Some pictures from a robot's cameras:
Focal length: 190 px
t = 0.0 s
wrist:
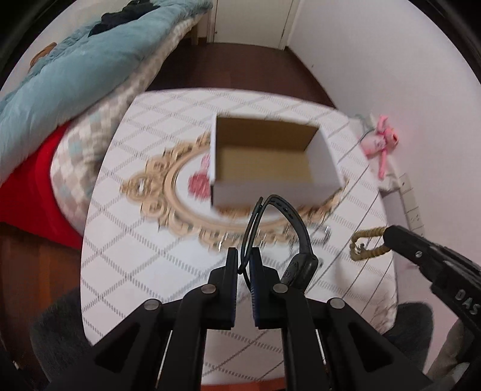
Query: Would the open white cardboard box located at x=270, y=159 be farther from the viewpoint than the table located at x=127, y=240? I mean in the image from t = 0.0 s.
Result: yes
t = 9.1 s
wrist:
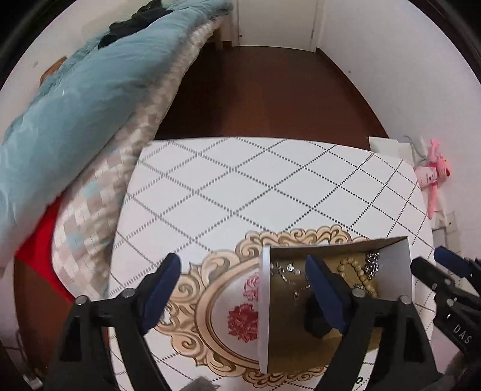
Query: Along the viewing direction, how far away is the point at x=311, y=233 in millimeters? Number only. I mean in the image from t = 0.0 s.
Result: 269
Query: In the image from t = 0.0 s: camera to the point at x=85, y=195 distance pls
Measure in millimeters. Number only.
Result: 252
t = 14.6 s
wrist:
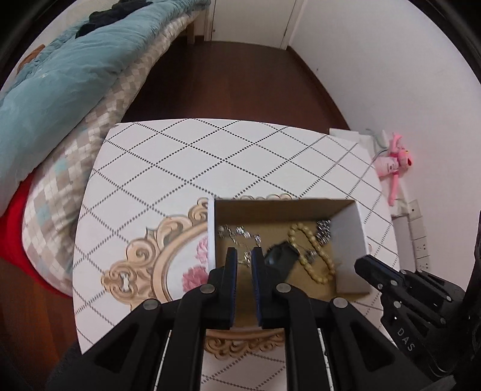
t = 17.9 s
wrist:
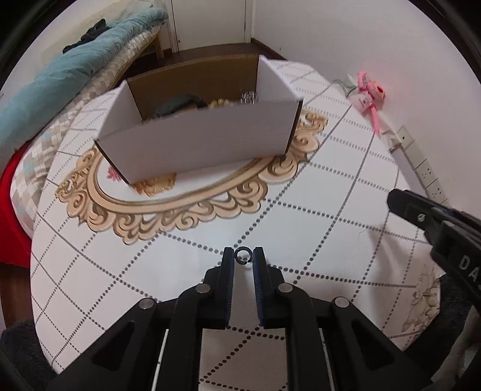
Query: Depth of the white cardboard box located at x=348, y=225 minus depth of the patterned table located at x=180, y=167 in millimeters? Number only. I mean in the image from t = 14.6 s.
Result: -45
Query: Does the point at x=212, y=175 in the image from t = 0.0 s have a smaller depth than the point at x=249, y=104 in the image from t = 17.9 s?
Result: no
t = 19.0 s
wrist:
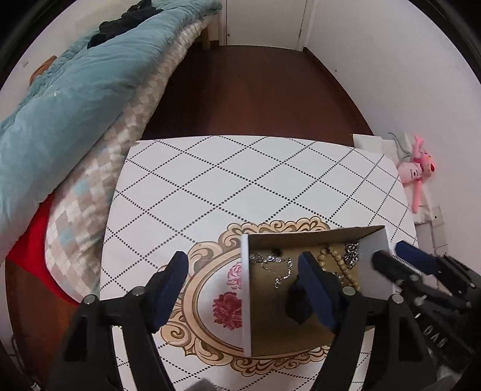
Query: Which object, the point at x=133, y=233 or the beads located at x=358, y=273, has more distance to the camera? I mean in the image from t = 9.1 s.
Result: point at x=133, y=233
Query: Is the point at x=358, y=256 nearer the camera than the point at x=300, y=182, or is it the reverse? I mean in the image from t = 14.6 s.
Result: point at x=358, y=256
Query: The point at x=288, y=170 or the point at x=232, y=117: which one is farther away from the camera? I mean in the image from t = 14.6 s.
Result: point at x=232, y=117
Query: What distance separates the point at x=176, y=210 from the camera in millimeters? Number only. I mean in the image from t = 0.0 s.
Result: 252
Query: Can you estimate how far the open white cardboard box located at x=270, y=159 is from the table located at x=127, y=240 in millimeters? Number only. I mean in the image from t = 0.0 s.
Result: 266
